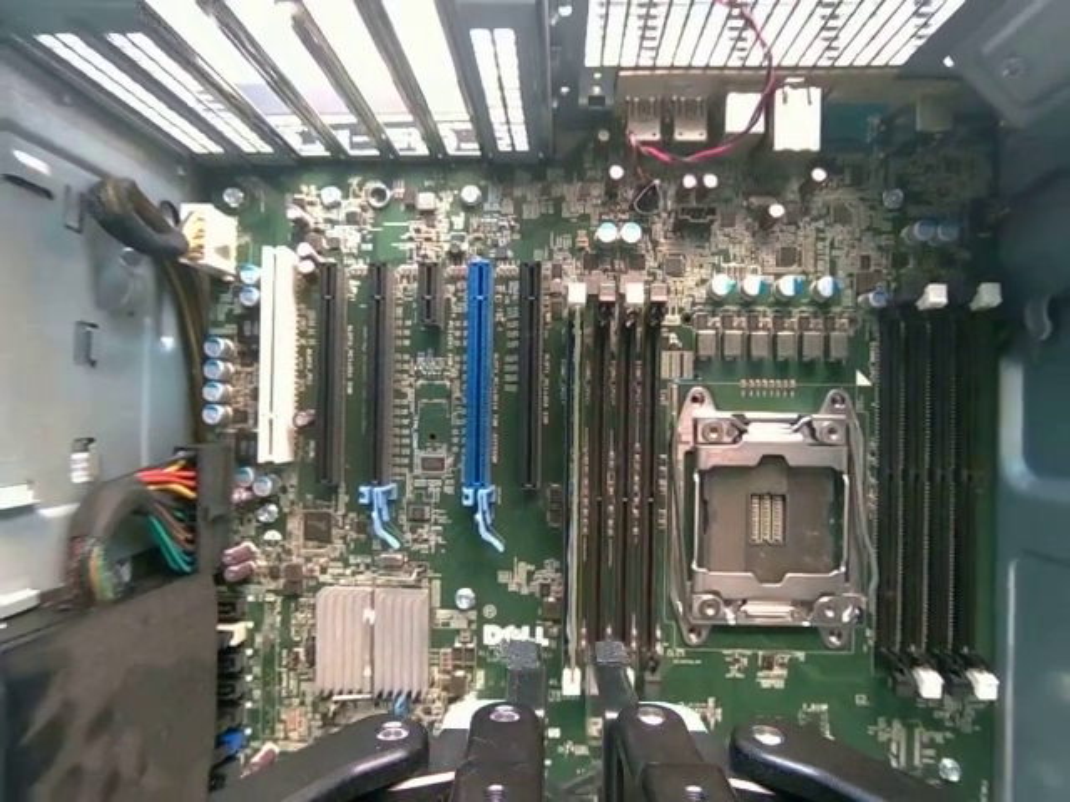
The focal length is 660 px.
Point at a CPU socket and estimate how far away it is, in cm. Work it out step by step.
Pixel: (766, 518)
Edges: (767, 625), (772, 413)
Apparent size = sqrt((772 - 767)^2 + (625 - 413)^2) = 212 px
Actual size: about 8.4 cm
Distance from the camera = focal length * actual size / apparent size = 660 * 8.4 / 212 = 26.2 cm
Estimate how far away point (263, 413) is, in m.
0.26
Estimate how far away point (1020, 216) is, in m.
0.25
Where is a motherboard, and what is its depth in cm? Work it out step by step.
Pixel: (607, 396)
Edges: (238, 450), (990, 453)
Apparent size = sqrt((990 - 238)^2 + (453 - 450)^2) = 752 px
Actual size: about 30.5 cm
Distance from the camera = focal length * actual size / apparent size = 660 * 30.5 / 752 = 26.8 cm
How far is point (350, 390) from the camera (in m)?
0.27
